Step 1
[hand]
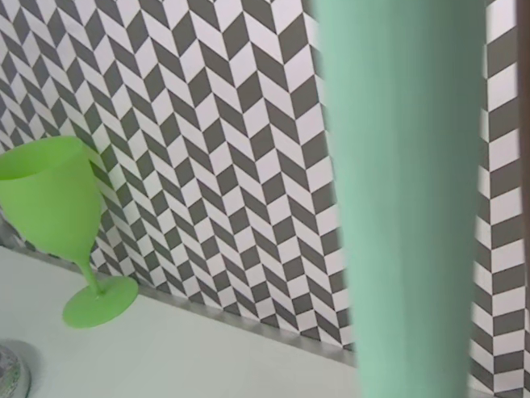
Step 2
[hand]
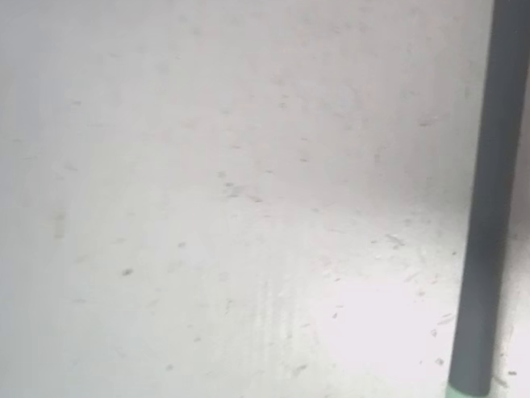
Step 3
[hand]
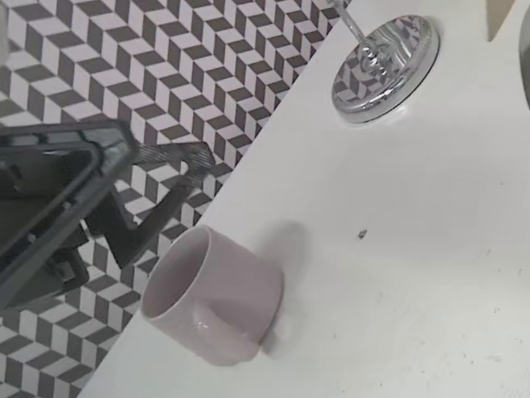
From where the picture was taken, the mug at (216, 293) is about 18.8 inches away.
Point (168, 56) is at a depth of 30.3 inches.
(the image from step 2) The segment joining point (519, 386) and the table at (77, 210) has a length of 6.6 inches.
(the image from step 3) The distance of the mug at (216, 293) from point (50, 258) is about 8.9 inches.
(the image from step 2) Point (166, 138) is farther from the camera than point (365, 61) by 1.7 inches.
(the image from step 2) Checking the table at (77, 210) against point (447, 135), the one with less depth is point (447, 135).
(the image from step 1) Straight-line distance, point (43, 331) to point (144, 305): 3.8 inches.
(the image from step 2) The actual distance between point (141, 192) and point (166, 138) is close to 0.9 inches.
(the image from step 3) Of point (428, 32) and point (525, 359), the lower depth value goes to point (525, 359).
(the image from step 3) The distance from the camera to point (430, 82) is 20.8 inches.
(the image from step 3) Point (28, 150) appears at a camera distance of 9.4 inches.
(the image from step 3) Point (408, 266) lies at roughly 16.2 inches from the camera.
